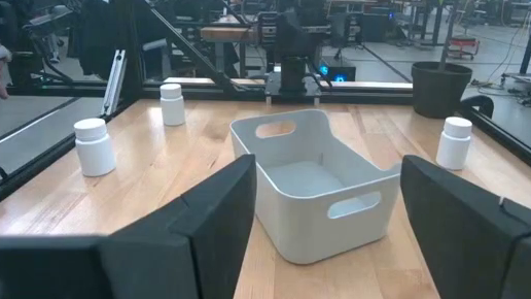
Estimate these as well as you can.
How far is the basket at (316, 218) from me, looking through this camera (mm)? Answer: ~297 millimeters
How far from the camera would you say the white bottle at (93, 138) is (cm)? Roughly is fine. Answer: ~43 centimeters
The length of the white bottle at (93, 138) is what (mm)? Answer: ~78 millimeters
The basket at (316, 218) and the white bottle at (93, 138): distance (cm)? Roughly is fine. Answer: ~32 centimeters
